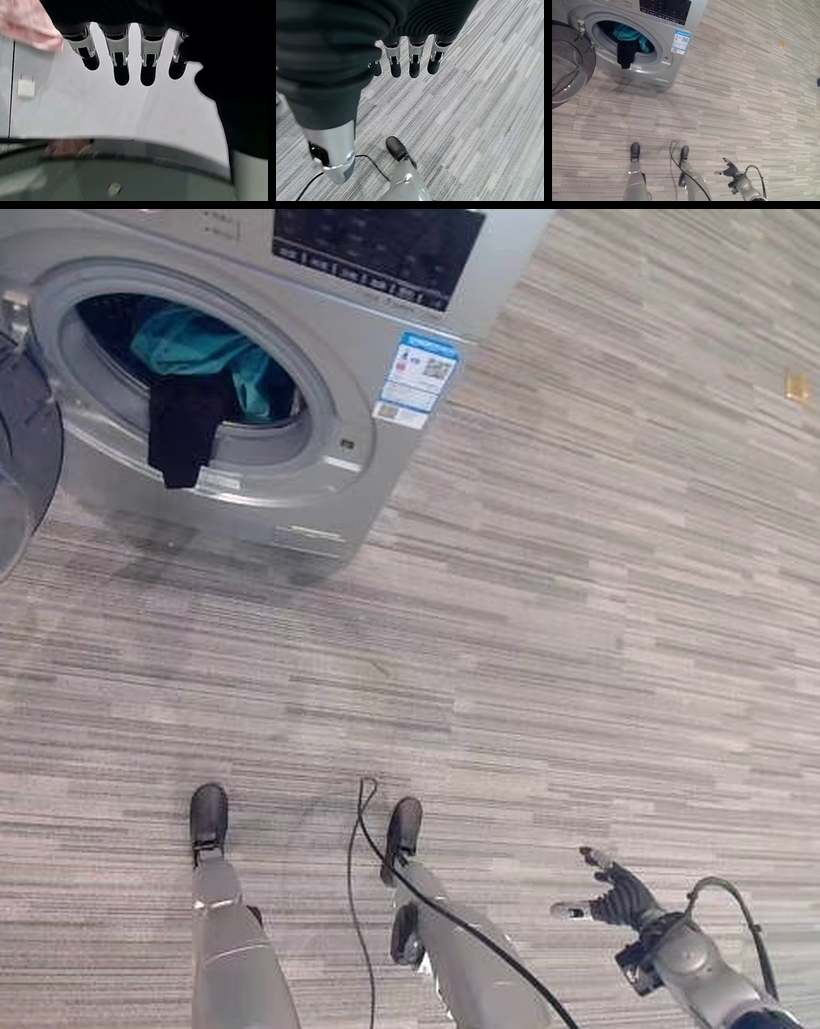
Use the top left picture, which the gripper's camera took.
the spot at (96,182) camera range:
4.8 in
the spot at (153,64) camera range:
7.4 in
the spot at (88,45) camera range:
6.3 in
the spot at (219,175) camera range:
4.8 in
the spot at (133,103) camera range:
42.1 in
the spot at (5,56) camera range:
33.6 in
